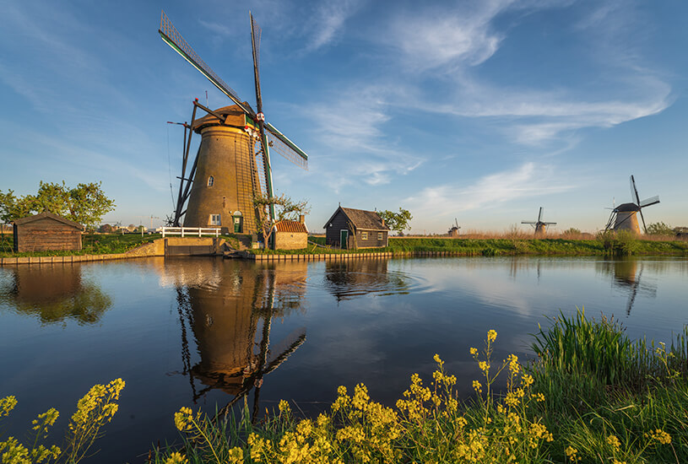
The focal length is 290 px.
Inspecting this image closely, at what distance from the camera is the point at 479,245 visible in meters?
44.9

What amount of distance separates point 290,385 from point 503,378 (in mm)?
4165

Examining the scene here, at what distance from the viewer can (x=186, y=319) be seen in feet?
29.0

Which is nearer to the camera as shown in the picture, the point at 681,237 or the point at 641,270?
the point at 641,270

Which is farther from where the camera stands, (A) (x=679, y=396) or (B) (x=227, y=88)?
(B) (x=227, y=88)

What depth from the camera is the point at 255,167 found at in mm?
31547

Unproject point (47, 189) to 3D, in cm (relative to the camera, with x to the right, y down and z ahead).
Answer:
(-2676, -385, 2625)

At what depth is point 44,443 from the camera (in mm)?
3758

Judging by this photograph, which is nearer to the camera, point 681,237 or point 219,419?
point 219,419

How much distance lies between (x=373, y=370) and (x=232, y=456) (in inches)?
174

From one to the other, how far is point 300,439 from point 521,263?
31622 mm

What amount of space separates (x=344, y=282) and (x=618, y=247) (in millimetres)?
47678

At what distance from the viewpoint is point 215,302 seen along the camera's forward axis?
10727 millimetres

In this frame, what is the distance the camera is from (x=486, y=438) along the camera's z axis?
8.62 feet

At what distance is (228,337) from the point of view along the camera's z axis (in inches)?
295

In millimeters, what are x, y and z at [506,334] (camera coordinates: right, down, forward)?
(4605, 2914, 8258)

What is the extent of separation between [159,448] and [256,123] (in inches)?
1279

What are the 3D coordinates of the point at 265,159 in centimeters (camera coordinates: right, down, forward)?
(-837, -769, 3097)

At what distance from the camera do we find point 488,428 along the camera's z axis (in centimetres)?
341

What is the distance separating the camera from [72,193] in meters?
27.6

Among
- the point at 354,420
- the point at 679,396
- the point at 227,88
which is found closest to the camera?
the point at 354,420

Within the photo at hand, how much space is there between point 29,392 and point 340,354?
550 centimetres

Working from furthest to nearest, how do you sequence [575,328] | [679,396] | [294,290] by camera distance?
[294,290]
[575,328]
[679,396]
